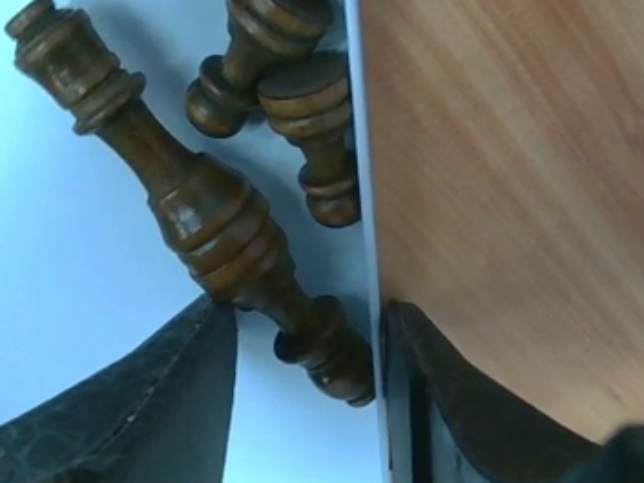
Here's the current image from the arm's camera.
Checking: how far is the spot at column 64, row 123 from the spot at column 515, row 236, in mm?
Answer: about 81 millimeters
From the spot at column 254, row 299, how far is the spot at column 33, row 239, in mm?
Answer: about 44 millimeters
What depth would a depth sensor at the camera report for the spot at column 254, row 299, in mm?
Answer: about 137 millimeters
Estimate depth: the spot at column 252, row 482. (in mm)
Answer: about 176 millimeters
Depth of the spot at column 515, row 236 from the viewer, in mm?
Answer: about 140 millimeters
